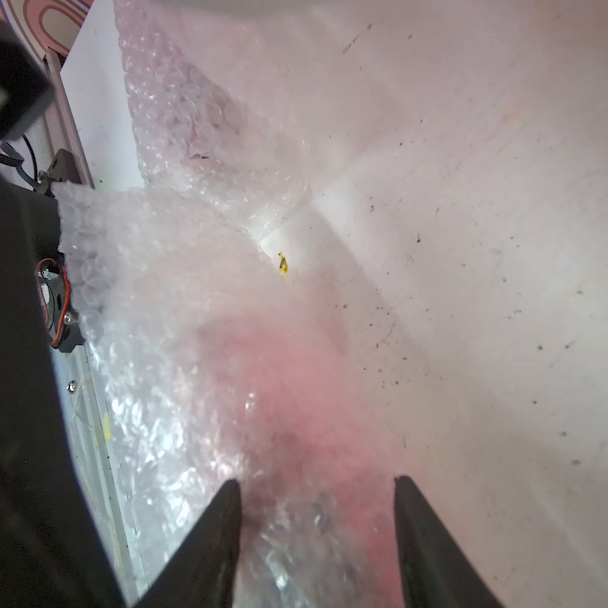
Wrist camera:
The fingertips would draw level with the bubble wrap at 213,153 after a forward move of 0.105 m.
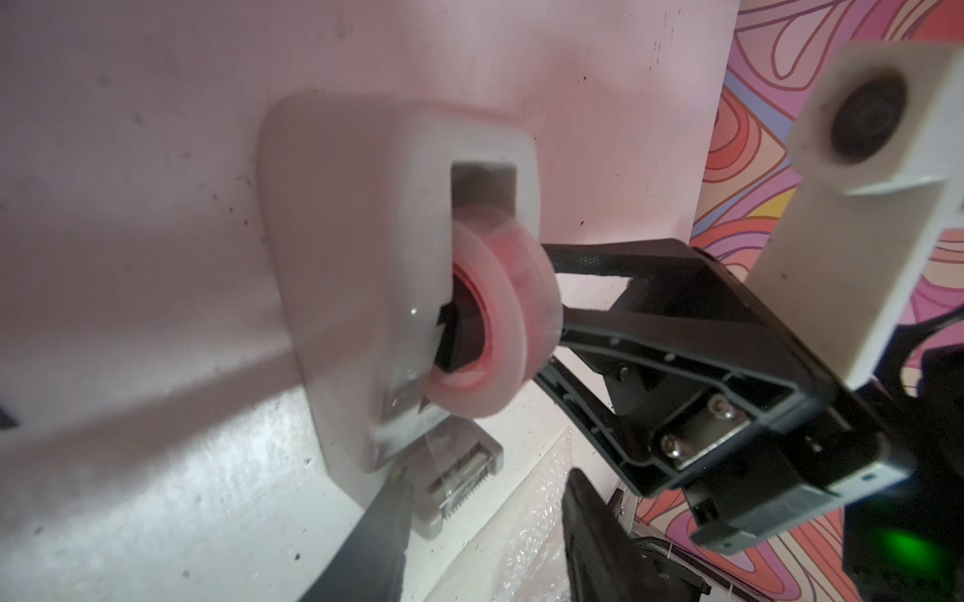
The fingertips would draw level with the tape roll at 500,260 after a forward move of 0.006 m.
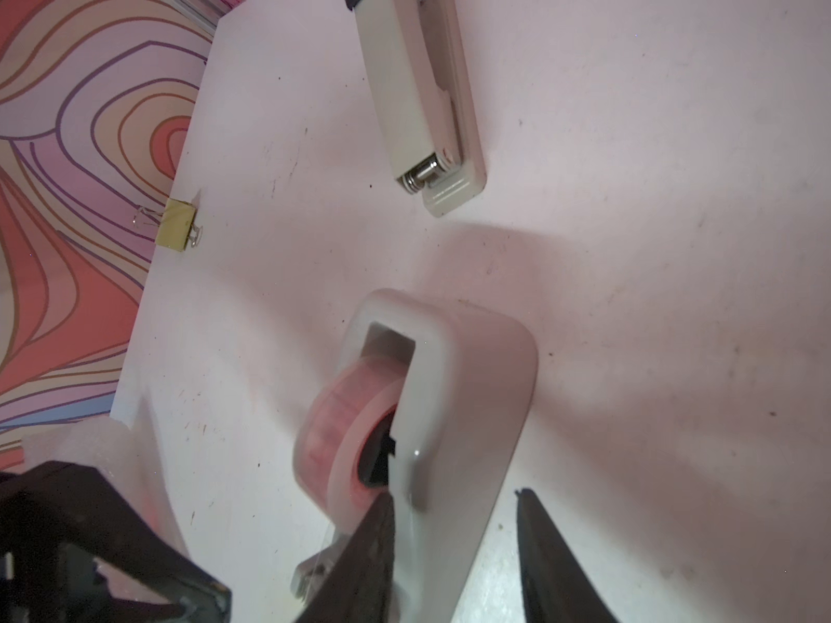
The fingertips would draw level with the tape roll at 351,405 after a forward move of 0.023 m.
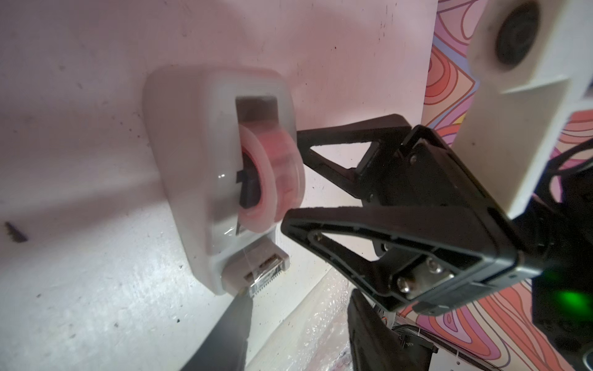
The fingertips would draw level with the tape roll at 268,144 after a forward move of 0.023 m.
